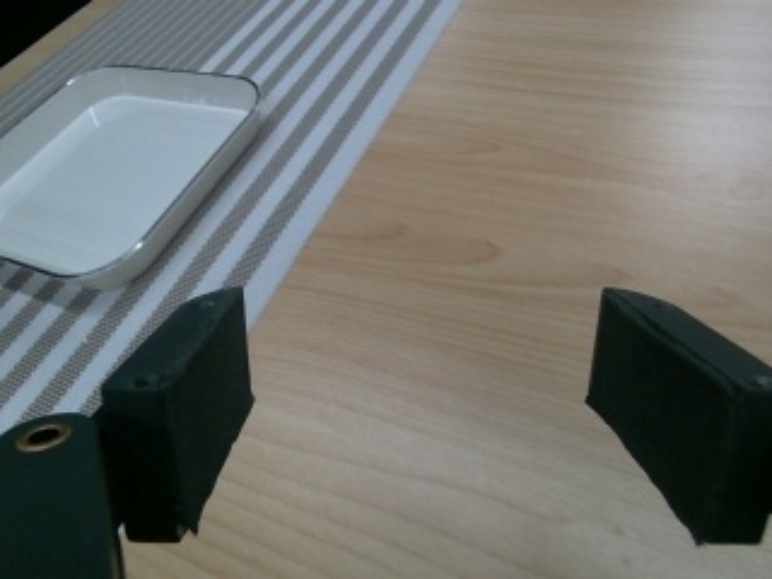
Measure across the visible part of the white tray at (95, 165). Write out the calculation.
Physical size: about 15.5 cm
Edges: (4, 257), (229, 75)
Size in the image = sqrt((229 - 4)^2 + (257 - 75)^2) = 289 px
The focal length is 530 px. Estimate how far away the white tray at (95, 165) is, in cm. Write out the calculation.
Distance from the camera = focal length * physical size / size in the image = 530 * 15.5 / 289 = 28.4 cm
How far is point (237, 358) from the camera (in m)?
0.092
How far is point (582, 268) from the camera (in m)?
0.203
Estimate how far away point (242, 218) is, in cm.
25.4
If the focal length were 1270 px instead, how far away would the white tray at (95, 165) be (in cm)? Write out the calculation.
Distance from the camera = focal length * physical size / size in the image = 1270 * 15.5 / 289 = 68.1 cm
